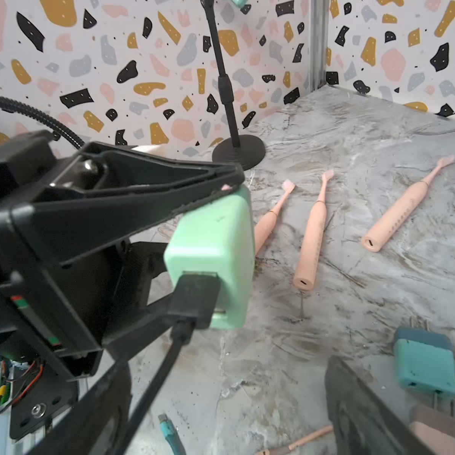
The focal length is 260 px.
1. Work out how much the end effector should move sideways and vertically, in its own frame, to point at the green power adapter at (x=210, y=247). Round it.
left by 1 centimetre and up by 5 centimetres
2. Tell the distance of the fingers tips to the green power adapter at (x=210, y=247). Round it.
5 centimetres
